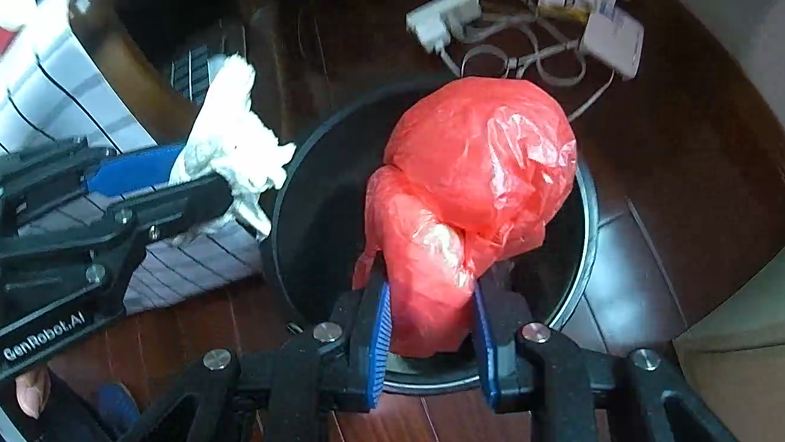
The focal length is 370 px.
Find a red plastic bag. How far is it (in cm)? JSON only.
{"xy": [478, 172], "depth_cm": 9.8}
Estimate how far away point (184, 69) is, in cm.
60.1
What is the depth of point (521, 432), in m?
0.35
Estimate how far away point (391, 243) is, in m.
0.10
